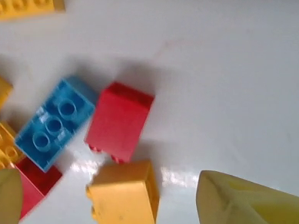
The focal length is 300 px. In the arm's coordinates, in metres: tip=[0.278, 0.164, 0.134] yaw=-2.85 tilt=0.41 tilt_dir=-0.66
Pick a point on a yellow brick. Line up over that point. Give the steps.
Yellow brick: at (122, 196)
Where the gripper would land: (146, 113)
Offset right in the image ≈ -0.014 m
Offset up in the image ≈ -0.055 m
Image right, in the arm's axes = (cos(yaw), sin(yaw)) = (cos(-2.85), sin(-2.85)) = (-0.958, -0.287)
Image up, in the arm's axes = (-sin(yaw), cos(yaw)) = (0.287, -0.958)
Move = offset right · image right + offset up · image up = -0.014 · (-0.958, -0.287) + (-0.055) · (0.287, -0.958) = (-0.002, 0.057) m
Target = tip + move = (0.278, 0.164) + (-0.002, 0.057) = (0.276, 0.221) m
Distance to move = √((-0.002)² + 0.057²) = 0.057 m
Lined up already (within 0.02 m)? 0.057 ≥ 0.02, so no
